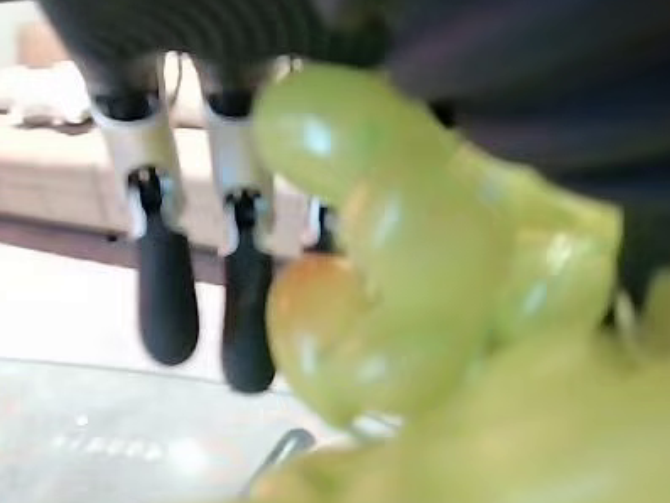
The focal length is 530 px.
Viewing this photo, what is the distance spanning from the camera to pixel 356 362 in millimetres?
85

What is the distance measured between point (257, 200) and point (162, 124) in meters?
0.032

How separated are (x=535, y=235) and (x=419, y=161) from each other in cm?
2.4

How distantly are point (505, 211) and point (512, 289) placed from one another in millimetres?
12

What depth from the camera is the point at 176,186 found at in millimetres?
125

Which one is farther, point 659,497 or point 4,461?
point 4,461

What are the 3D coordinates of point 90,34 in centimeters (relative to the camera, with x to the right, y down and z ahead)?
(-3.7, -3.2, 8.2)

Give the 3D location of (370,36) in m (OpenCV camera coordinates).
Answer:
(0.004, -0.028, 0.075)

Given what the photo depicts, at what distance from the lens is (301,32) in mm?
79

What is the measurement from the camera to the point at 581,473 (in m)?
0.068

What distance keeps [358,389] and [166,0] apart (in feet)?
0.205

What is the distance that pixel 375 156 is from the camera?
8.0 cm

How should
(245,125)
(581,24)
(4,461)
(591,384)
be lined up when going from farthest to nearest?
(4,461)
(245,125)
(591,384)
(581,24)

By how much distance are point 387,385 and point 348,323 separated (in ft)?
0.042

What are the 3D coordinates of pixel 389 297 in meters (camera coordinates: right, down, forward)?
(0.009, 0.007, 0.083)

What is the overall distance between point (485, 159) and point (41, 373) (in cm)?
89.7

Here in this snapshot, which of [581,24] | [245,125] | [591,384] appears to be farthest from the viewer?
[245,125]

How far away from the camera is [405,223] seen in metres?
0.078

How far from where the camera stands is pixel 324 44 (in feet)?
0.266

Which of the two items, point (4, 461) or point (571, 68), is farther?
point (4, 461)

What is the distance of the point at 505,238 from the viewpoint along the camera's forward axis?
0.083 metres

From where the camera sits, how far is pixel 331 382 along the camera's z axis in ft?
0.292

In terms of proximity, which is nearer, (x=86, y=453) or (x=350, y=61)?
(x=350, y=61)
